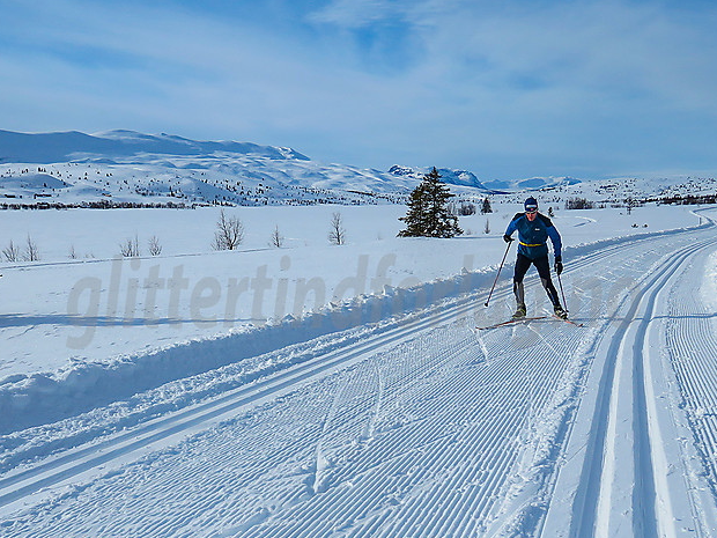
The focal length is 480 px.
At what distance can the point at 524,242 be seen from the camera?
8.31 metres

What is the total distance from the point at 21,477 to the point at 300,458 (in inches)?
78.8

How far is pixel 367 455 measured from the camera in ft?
11.7

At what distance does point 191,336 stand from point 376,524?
5160mm

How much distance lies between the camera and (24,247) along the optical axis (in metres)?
29.7

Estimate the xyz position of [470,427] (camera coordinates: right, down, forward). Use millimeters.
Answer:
(949, 1355, 4009)

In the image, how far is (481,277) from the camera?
12.8 metres

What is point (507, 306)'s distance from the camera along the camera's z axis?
9.28 metres

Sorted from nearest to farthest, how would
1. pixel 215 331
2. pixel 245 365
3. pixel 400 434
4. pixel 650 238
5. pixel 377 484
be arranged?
pixel 377 484 → pixel 400 434 → pixel 245 365 → pixel 215 331 → pixel 650 238

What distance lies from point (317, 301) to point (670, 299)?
7.09m

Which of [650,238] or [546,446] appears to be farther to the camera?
[650,238]

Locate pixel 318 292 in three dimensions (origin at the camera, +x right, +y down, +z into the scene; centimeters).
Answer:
(-90, 55, 1086)

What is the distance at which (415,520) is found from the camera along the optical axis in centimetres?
277

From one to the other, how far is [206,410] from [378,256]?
48.0ft

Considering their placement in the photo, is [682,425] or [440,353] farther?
[440,353]

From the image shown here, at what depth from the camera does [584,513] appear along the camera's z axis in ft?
9.16

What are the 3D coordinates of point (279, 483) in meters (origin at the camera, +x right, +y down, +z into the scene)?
(-0.55, 1.48, 3.21)

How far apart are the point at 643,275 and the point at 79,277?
16.7 m

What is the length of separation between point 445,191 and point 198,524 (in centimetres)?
3246

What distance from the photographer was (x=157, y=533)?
270 cm

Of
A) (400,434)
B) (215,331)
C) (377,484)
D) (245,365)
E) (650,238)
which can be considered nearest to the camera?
(377,484)

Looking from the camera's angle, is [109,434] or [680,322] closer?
[109,434]

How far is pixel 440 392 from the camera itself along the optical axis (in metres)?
4.84
